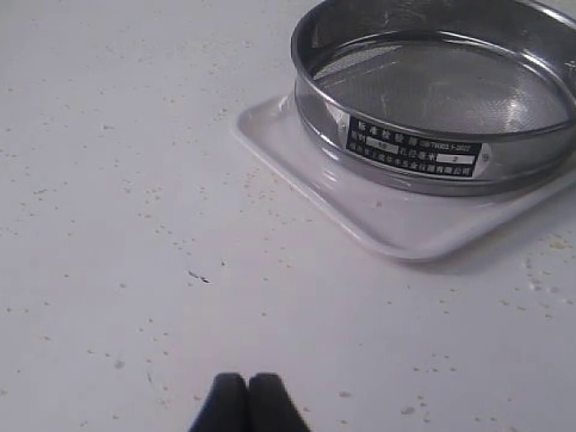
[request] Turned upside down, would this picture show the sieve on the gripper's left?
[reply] Yes.
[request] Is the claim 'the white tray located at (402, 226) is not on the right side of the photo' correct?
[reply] No.
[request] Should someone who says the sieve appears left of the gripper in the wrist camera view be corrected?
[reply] Yes.
